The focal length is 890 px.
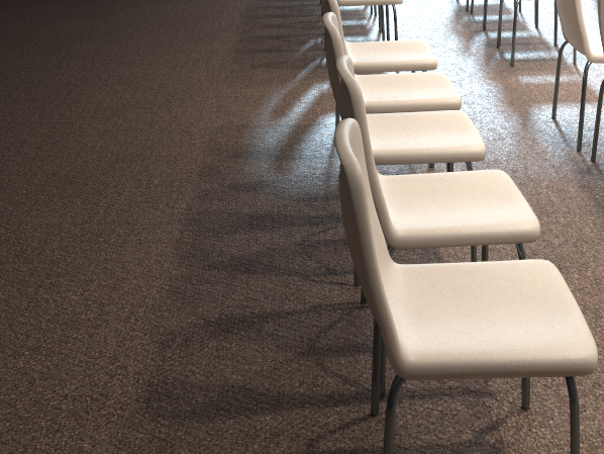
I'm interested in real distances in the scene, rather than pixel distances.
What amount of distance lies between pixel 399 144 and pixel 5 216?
1747mm

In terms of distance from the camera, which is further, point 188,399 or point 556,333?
point 188,399

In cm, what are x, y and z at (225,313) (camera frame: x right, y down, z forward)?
(-25, 28, 302)

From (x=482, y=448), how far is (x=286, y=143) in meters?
2.40

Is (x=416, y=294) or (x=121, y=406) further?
(x=121, y=406)

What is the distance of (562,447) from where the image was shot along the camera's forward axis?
2335mm

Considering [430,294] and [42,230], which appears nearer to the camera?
[430,294]

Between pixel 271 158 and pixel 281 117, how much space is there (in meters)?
0.61

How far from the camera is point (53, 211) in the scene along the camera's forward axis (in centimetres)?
384

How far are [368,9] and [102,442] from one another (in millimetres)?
5613

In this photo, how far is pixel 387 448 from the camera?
1.93 metres

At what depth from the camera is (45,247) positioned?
3.54m

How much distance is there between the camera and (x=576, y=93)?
198 inches

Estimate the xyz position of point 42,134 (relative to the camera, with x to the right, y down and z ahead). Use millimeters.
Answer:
(-1357, -490, 4751)

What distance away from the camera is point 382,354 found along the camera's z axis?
252cm

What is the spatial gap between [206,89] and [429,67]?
1.81 m

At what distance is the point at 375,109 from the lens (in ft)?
11.4

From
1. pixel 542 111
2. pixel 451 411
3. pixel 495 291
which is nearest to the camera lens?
pixel 495 291

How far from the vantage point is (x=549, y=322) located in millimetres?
2005

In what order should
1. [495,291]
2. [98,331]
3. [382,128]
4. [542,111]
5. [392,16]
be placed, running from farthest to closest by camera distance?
[392,16]
[542,111]
[382,128]
[98,331]
[495,291]

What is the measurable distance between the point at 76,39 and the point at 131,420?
15.7 feet

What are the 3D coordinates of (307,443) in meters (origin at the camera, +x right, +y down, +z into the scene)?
(0.02, 0.55, 2.42)

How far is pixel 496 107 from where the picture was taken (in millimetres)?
4853
